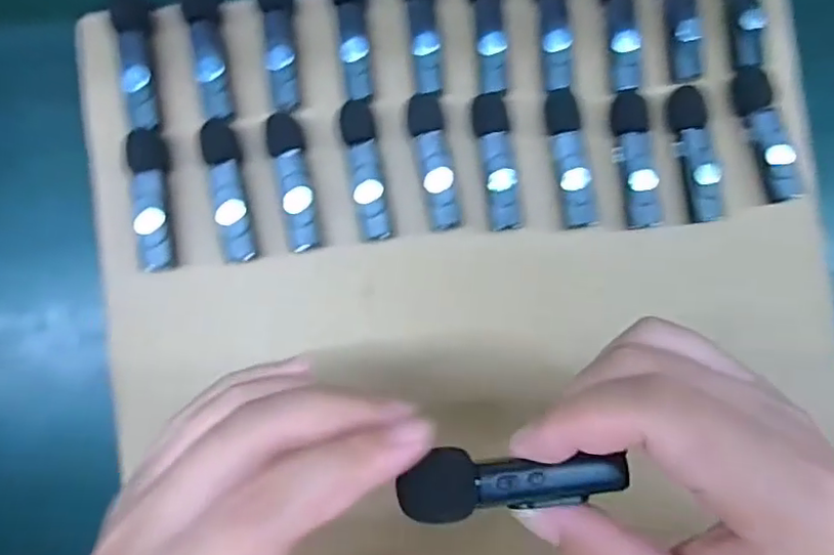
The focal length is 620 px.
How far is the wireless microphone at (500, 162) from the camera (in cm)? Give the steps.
Edges: (486, 93), (507, 230)
Physical size across the view ≈ 6.5 cm
Size in pixels = √((507 − 486)² + (230 − 93)²) = 139 px
Distance = focal length × physical size / size in pixels = 620 × 6.5 / 139 = 29.0 cm
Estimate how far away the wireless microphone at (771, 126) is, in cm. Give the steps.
Edges: (742, 67), (790, 200)
Physical size across the view ≈ 6.7 cm
Size in pixels = √((790 − 742)² + (200 − 67)²) = 141 px
Distance = focal length × physical size / size in pixels = 620 × 6.7 / 141 = 29.5 cm
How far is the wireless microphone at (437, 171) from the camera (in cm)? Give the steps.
Edges: (419, 93), (447, 231)
Physical size across the view ≈ 6.6 cm
Size in pixels = √((447 − 419)² + (231 − 93)²) = 141 px
Distance = focal length × physical size / size in pixels = 620 × 6.6 / 141 = 29.0 cm
